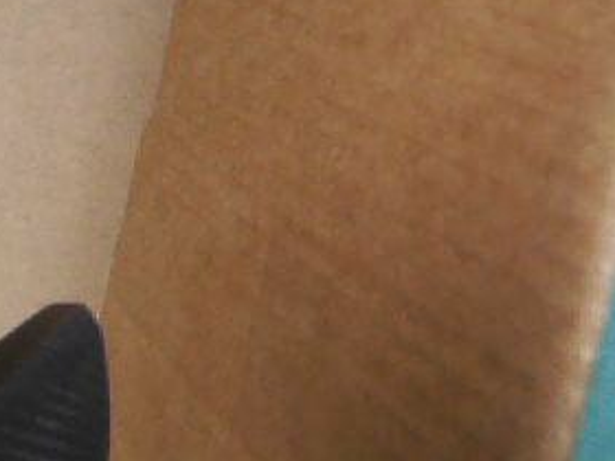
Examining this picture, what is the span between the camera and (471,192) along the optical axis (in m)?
0.12

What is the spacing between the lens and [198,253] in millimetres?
177

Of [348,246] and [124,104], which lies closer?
[348,246]

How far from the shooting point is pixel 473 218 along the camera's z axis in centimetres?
11.5

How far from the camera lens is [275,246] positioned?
0.15 m

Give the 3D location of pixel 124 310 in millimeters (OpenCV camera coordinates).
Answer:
(-33, 14, 208)

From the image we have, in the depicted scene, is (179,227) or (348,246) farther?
(179,227)

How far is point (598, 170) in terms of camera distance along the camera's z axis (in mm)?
100

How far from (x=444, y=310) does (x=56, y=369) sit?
1.56 inches

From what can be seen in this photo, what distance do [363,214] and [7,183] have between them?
0.364 feet

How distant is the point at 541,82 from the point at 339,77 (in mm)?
40

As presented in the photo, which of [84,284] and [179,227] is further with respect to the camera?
[84,284]

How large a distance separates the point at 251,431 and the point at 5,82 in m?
0.10

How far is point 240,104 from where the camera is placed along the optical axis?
0.555 ft

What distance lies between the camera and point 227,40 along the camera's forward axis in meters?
0.18

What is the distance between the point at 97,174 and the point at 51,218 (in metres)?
0.01

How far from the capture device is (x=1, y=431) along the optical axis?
99 millimetres

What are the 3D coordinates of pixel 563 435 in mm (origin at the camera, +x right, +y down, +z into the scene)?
(24, 19, 103)

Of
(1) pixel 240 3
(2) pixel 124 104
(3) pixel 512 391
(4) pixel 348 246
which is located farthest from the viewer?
(2) pixel 124 104

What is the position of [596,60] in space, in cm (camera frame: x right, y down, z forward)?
(2.7, -1.6, 10.1)

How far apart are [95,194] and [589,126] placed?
0.14 m

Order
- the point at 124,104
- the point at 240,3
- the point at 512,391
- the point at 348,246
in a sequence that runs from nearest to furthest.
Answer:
the point at 512,391, the point at 348,246, the point at 240,3, the point at 124,104

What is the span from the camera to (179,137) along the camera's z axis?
0.19m
